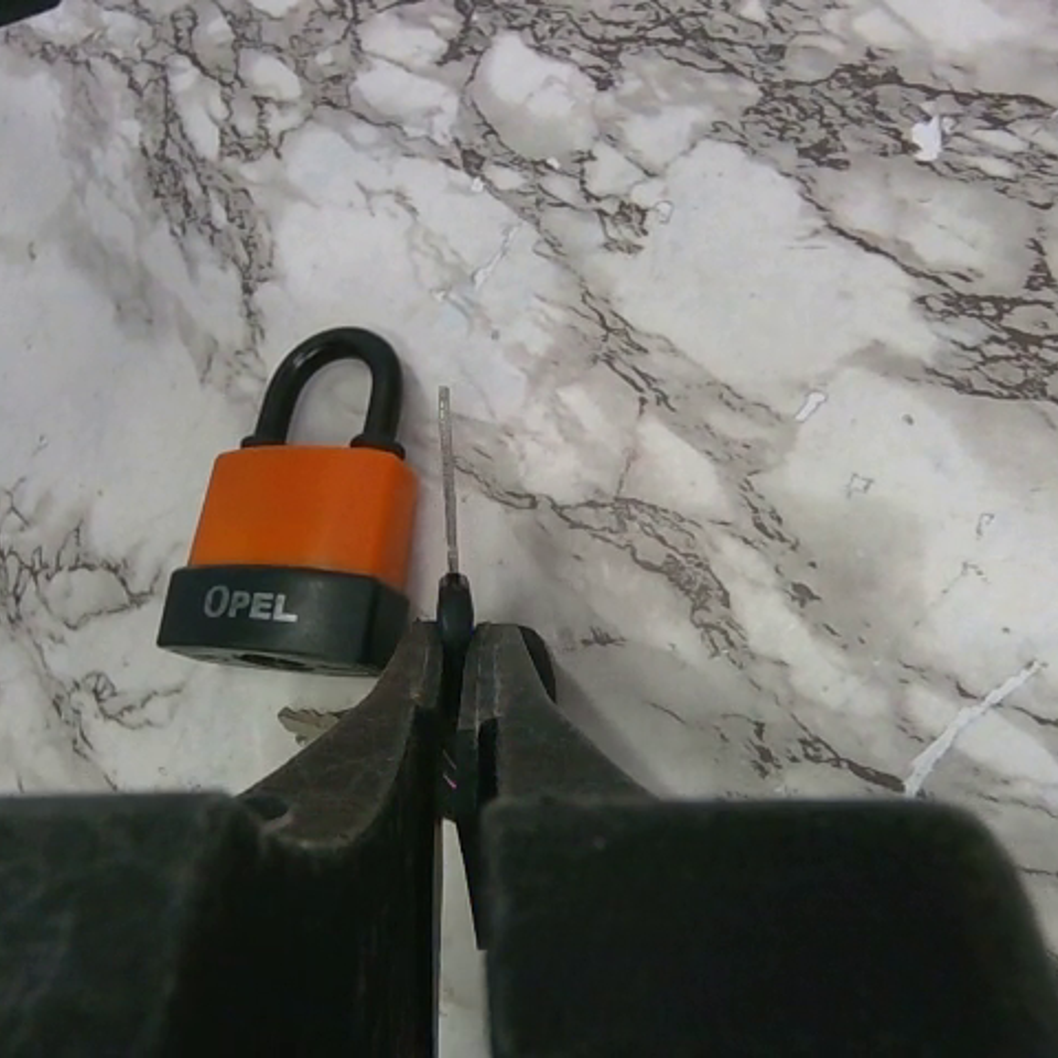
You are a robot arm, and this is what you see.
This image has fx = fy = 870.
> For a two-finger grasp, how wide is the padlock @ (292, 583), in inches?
About 1.6 inches across.
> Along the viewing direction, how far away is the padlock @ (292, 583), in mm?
About 156 millimeters.
